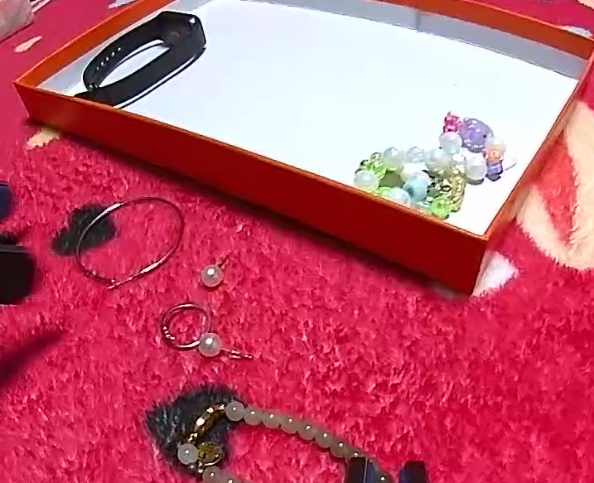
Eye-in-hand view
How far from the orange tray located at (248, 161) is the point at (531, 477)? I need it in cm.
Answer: That's roughly 14.3 cm.
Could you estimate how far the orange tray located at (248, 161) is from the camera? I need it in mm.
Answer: It's about 188 mm away.
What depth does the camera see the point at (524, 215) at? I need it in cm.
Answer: The depth is 19.0 cm.
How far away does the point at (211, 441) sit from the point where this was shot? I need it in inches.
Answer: Somewhere near 5.5 in.
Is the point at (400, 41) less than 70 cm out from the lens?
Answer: yes
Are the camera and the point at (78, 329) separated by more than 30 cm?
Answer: no
